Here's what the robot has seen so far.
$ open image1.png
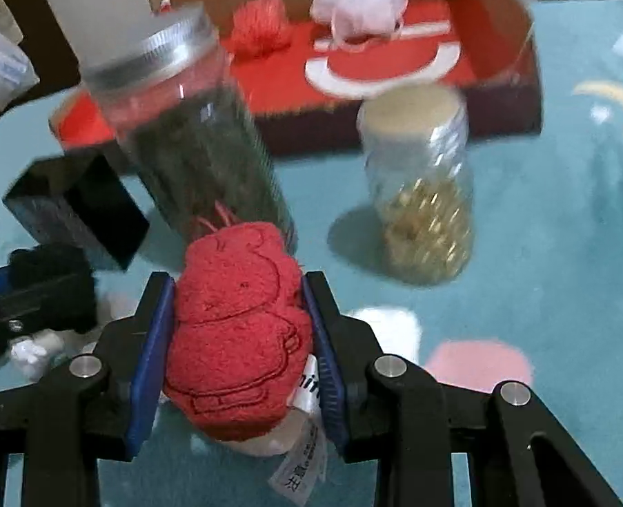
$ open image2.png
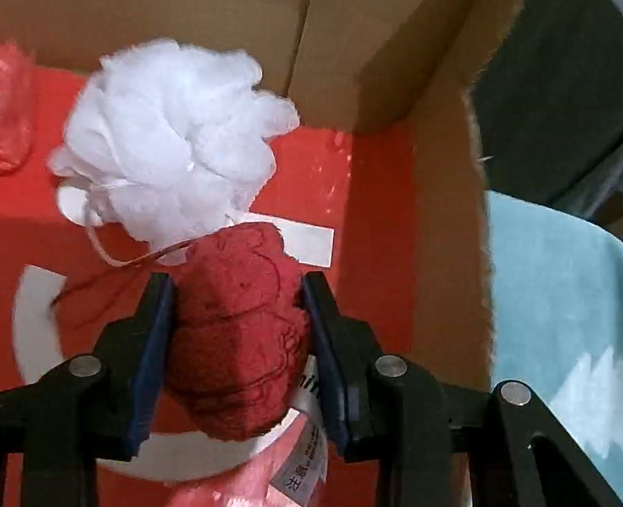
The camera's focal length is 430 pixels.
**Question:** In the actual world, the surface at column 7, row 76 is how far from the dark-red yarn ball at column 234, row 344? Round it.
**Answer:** 16 cm

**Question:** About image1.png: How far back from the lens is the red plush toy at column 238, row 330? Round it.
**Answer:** 11 cm

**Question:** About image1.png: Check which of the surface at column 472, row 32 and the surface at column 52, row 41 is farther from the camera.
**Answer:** The surface at column 52, row 41

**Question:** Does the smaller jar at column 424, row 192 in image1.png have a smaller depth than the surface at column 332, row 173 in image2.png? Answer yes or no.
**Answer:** Yes

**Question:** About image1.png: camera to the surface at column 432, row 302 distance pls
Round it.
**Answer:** 18 cm

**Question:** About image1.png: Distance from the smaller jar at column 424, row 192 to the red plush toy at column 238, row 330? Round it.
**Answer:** 8 cm

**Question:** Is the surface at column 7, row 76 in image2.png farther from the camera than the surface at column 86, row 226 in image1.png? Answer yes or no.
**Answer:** No

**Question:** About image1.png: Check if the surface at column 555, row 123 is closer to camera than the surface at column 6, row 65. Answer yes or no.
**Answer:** Yes

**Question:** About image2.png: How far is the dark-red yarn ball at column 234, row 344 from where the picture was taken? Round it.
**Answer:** 10 cm

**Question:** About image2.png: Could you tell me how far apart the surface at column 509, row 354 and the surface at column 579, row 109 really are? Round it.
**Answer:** 53 cm

